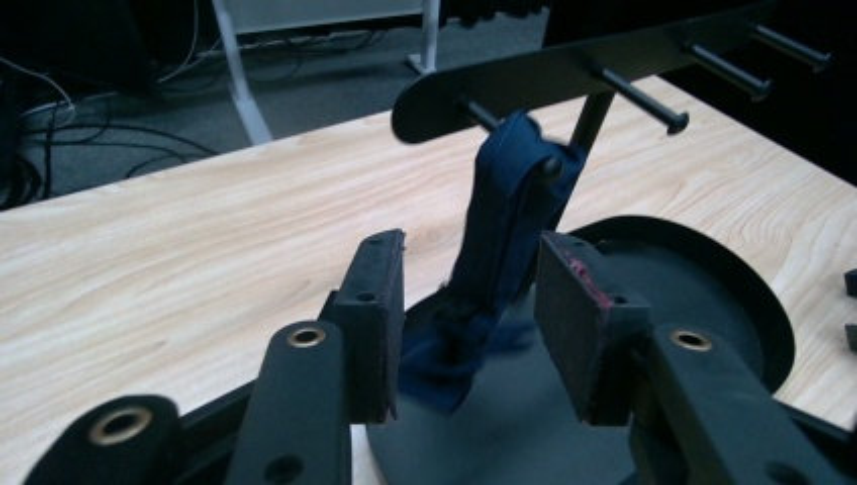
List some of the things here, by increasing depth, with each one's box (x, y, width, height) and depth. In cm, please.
black rack with pegs: [392, 0, 439, 150], 13.4 cm
black round tray: [368, 216, 426, 269], 25.9 cm
black cable: [0, 154, 42, 56], 125.0 cm
black cable: [42, 103, 17, 97], 128.2 cm

